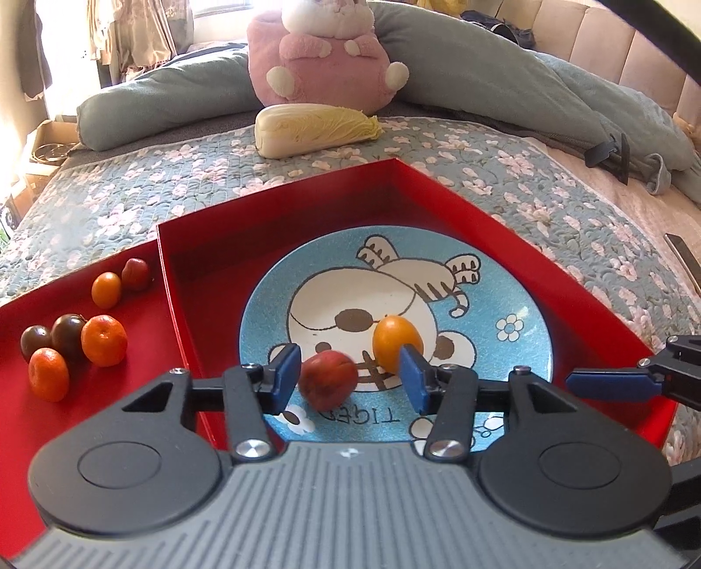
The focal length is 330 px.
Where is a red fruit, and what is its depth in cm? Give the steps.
Pixel: (328, 380)
Edges: (307, 358), (346, 398)
Size in pixels = √((346 − 307)² + (398 − 358)²) = 56 px
True size ≈ 3.1 cm
Distance = focal length × true size / size in pixels = 330 × 3.1 / 56 = 18.3 cm
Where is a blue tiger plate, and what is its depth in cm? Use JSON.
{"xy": [504, 303], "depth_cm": 22.9}
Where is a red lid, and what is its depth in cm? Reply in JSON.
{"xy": [144, 351], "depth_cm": 20.6}
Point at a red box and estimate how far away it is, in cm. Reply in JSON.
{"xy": [395, 176], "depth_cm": 31.7}
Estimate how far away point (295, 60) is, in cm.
51.3
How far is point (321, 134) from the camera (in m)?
0.454
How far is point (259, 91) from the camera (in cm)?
55.0
